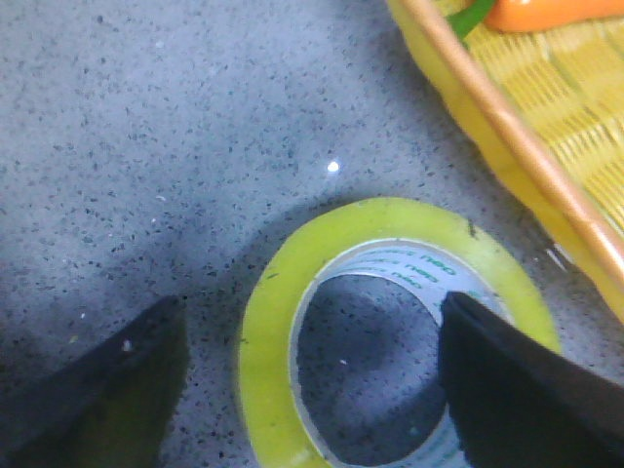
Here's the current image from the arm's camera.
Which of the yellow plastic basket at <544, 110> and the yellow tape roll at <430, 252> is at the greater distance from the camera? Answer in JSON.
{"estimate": "yellow plastic basket"}
